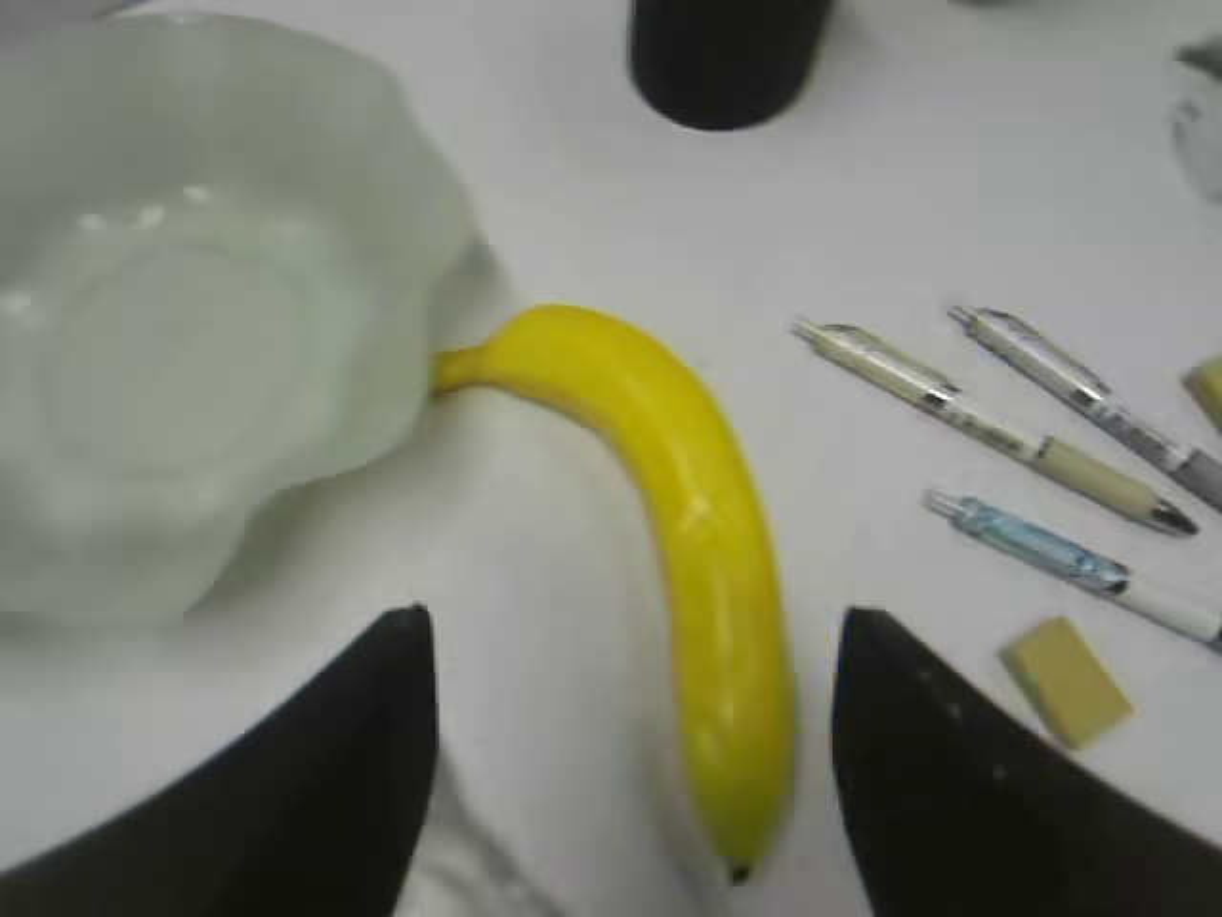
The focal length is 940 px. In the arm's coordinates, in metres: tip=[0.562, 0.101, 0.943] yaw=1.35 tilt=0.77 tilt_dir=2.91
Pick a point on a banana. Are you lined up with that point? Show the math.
Banana: at (676, 499)
Spot straight below the gripper: (611, 757)
Offset right in the picture ≈ 0.018 m
Offset up in the picture ≈ 0.070 m
Picture right, in the arm's axes = (cos(yaw), sin(yaw)) = (cos(1.35), sin(1.35)) = (0.219, 0.976)
Picture up, in the arm's axes = (-sin(yaw), cos(yaw)) = (-0.976, 0.219)
Move = offset right × picture right + offset up × picture up = 0.018 × (0.219, 0.976) + 0.070 × (-0.976, 0.219) = (-0.064, 0.033) m
Target = tip + move = (0.562, 0.101) + (-0.064, 0.033) = (0.498, 0.134) m
Distance to move = √((-0.064)² + 0.033²) = 0.072 m
Lined up (within 0.02 m)? 0.072 ≥ 0.02, so no
